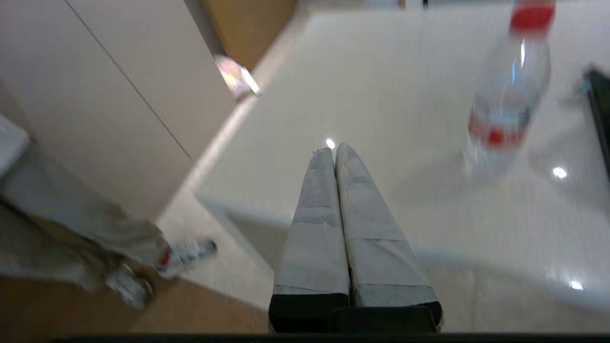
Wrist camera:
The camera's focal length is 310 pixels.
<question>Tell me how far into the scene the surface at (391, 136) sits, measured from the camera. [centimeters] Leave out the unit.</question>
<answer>48</answer>
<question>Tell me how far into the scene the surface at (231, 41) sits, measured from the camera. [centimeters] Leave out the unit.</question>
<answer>224</answer>
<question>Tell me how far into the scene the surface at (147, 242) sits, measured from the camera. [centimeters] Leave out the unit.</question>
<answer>128</answer>
